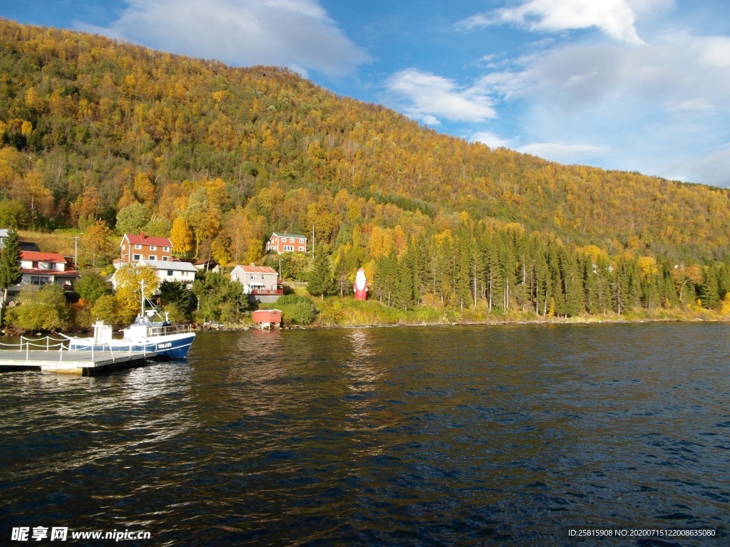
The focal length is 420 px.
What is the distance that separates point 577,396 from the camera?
25453mm

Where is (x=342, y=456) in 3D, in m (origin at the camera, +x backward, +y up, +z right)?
(-15.98, -6.95, -0.85)

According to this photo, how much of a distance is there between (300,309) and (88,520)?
2613 inches

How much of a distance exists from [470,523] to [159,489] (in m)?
9.44

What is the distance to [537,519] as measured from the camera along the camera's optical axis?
1173cm

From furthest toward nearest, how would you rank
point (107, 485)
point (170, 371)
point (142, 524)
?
point (170, 371)
point (107, 485)
point (142, 524)

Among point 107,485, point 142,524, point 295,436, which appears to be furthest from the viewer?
point 295,436

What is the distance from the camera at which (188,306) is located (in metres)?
71.9

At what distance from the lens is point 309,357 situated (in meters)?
40.7

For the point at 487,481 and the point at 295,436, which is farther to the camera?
the point at 295,436

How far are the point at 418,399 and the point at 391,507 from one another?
40.4 ft

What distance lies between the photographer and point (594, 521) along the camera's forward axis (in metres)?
11.7

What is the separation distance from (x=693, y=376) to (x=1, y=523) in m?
39.8

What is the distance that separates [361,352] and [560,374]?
19.3 meters

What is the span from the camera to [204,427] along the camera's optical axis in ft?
63.2

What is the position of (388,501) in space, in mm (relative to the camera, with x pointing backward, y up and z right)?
(-12617, -6859, 696)

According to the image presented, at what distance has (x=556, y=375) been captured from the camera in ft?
104

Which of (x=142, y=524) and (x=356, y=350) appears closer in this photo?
(x=142, y=524)

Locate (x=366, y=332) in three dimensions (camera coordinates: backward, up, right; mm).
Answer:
(-67625, -9578, 287)

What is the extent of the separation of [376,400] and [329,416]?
3973 mm

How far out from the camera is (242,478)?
1395 centimetres

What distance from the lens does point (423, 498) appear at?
42.0 ft

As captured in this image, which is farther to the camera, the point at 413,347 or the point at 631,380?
the point at 413,347
